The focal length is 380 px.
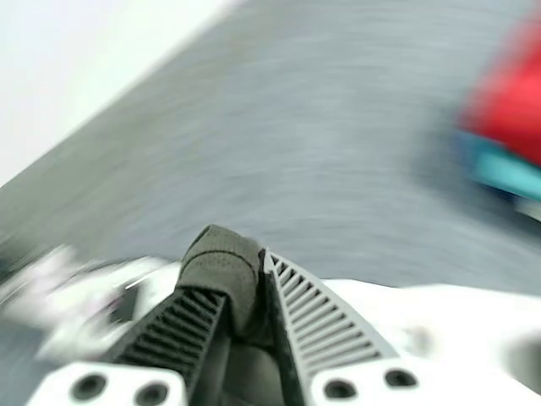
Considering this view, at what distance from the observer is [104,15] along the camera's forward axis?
47.1 cm

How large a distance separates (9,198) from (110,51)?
0.733ft

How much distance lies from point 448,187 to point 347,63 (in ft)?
0.722

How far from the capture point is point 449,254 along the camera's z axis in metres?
0.359

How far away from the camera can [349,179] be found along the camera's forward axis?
41.5cm

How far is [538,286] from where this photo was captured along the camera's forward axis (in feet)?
1.097

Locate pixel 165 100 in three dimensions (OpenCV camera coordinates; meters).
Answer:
(-0.142, -0.140, 0.518)

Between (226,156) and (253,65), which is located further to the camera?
(253,65)

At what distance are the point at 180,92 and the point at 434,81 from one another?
0.329 meters

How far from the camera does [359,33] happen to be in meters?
0.536

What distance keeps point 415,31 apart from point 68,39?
445 mm

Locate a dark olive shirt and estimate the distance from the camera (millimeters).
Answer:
(222, 261), 119 millimeters

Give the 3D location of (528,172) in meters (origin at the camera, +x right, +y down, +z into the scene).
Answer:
(0.223, -0.027, 0.331)

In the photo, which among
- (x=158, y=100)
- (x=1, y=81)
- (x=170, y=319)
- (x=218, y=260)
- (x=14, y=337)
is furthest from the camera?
(x=158, y=100)

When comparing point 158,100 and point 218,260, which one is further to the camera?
point 158,100

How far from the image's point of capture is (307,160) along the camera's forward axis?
0.436 meters

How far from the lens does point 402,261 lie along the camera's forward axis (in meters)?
0.361

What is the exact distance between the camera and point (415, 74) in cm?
48.3
